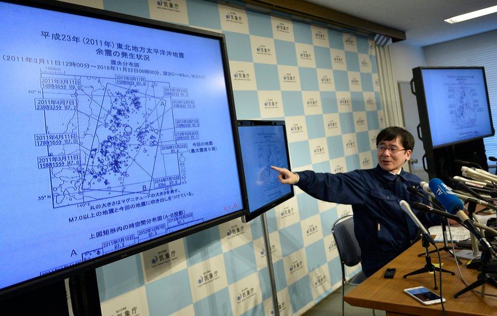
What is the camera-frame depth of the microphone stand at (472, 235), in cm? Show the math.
Opposite edges: (478, 205), (474, 256)
Actual size across the line of sight ≈ 24.8 cm
Size in the image = √((478 - 474)² + (256 - 205)²) = 51 px
Focal length ≈ 370 px
Depth = focal length × actual size / size in the image = 370 × 24.8 / 51 = 179.9 cm
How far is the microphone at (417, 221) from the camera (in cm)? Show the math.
Opposite edges: (400, 200), (434, 245)
Actual size across the line of sight ≈ 22.1 cm
Size in the image = √((434 - 400)² + (245 - 200)²) = 56 px
Depth = focal length × actual size / size in the image = 370 × 22.1 / 56 = 146.0 cm
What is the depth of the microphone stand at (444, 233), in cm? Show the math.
Opposite edges: (458, 223), (458, 264)
Actual size across the line of sight ≈ 19.7 cm
Size in the image = 264 - 223 = 41 px
Depth = focal length × actual size / size in the image = 370 × 19.7 / 41 = 177.8 cm
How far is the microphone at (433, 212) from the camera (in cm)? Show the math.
Opposite edges: (413, 208), (462, 221)
Actual size across the line of sight ≈ 18.5 cm
Size in the image = √((462 - 413)² + (221 - 208)²) = 51 px
Depth = focal length × actual size / size in the image = 370 × 18.5 / 51 = 134.2 cm
